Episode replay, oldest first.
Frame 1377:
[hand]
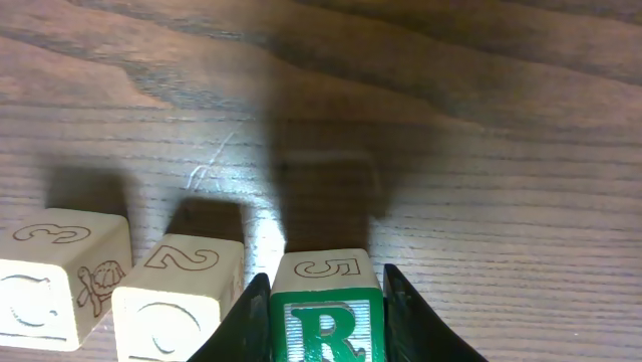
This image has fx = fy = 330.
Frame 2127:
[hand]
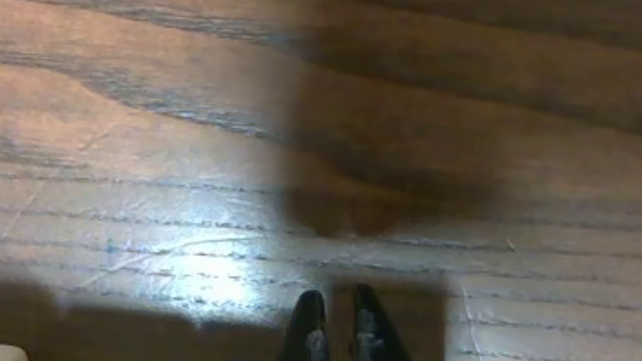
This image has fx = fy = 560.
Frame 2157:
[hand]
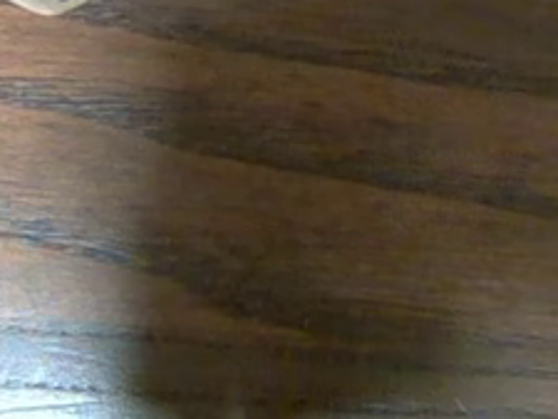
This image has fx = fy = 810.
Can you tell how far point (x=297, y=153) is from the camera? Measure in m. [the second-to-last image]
0.111

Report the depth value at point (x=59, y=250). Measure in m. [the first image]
0.090

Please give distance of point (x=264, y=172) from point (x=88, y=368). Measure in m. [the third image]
0.036

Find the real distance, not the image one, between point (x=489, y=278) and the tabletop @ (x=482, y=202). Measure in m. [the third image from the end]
0.031

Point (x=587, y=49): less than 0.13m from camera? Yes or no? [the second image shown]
yes

